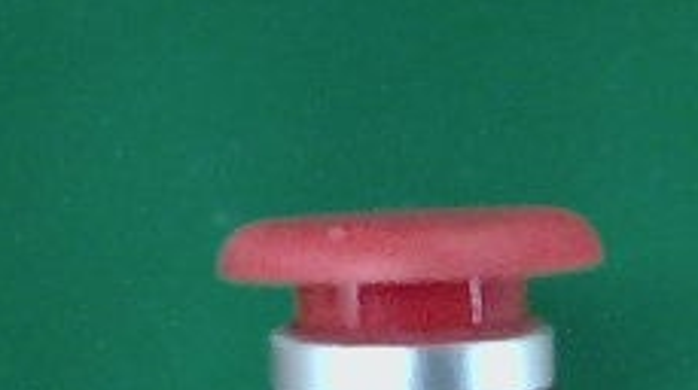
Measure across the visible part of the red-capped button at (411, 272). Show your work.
Physical span ≈ 1.3 cm
Edges: (409, 210), (415, 341)
Span in pixels = √((415 − 409)² + (341 − 210)²) = 131 px
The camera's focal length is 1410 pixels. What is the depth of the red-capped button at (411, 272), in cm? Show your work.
Depth = focal length × physical span / span in pixels = 1410 × 1.3 / 131 = 14.0 cm
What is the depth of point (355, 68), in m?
0.189
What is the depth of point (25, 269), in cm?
18.7
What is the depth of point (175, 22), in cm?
18.6
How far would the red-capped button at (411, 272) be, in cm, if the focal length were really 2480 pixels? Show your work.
Depth = focal length × physical span / span in pixels = 2480 × 1.3 / 131 = 24.6 cm
